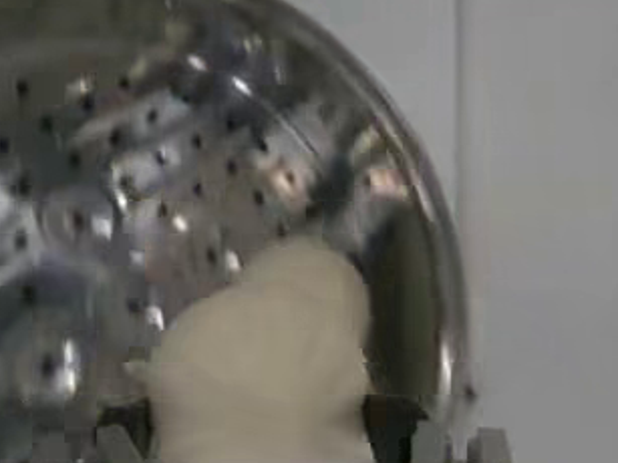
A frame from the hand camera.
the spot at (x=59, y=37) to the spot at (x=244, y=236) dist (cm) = 13.8
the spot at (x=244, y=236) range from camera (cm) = 35.2
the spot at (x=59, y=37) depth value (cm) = 32.9
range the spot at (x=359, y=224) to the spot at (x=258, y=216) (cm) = 5.3
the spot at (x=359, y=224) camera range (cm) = 35.3
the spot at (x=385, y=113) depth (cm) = 33.2
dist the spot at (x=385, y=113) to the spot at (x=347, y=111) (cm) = 2.0
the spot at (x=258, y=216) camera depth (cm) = 35.9
